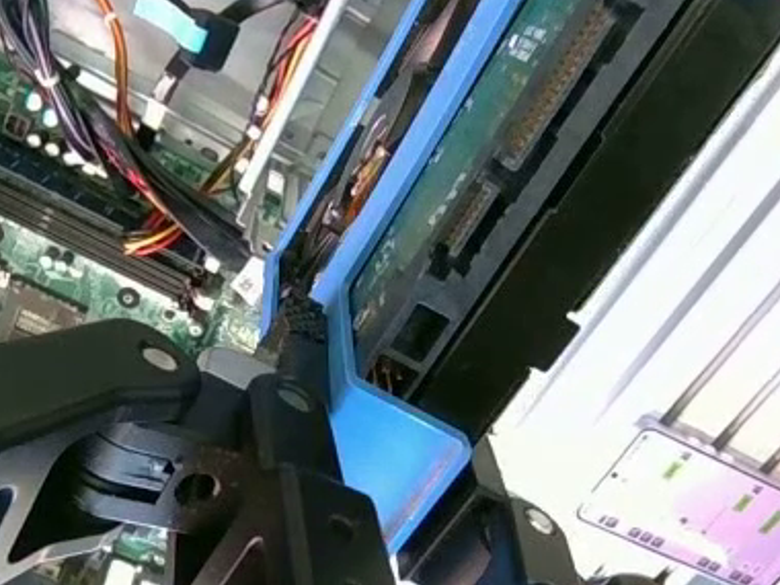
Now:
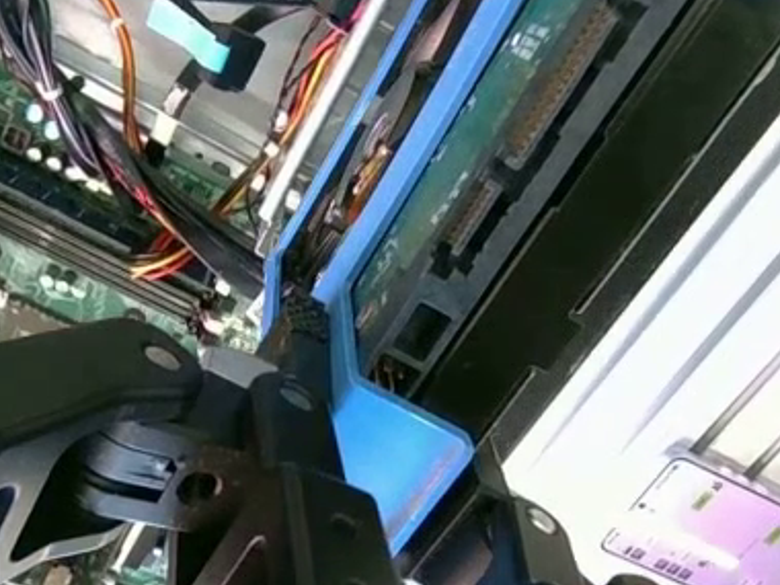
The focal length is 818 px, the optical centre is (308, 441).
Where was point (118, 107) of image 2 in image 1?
[111, 96]
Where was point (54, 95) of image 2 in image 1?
[52, 82]
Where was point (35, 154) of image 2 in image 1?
[35, 141]
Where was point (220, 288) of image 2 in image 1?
[209, 265]
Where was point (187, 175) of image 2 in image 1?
[178, 160]
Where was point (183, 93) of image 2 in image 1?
[172, 81]
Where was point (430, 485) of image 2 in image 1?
moved
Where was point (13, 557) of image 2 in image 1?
on the gripper
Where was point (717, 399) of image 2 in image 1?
[684, 372]
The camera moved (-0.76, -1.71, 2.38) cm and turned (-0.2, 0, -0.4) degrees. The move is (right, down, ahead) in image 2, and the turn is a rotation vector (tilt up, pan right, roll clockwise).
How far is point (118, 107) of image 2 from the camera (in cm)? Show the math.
Match in image 1: (111, 96)
Lens distortion: small
Corrected for the turn = (111, 96) rotated by (0.2, 0, 0.4) degrees = (113, 91)
Shift in y = 91 - 107 = -16 px
Pixels from centre = 91 - 441 = -350 px
Depth = (focal length × move down - pixels from centre × move ahead) / shift = (818 × (-1.71) - (-350) × 2.38) / (-16) = (-1398.78 - (-833)) / (-16) = -565.78 / (-16) = 35.4 cm
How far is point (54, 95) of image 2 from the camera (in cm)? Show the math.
Match in image 1: (52, 82)
Lens distortion: small
Corrected for the turn = (52, 82) rotated by (0.2, 0, 0.4) degrees = (54, 77)
Shift in y = 77 - 95 = -18 px
Pixels from centre = 77 - 441 = -364 px
Depth = (focal length × move down - pixels from centre × move ahead) / shift = (818 × (-1.71) - (-364) × 2.38) / (-18) = (-1398.78 - (-866.32)) / (-18) = -532.46 / (-18) = 29.6 cm
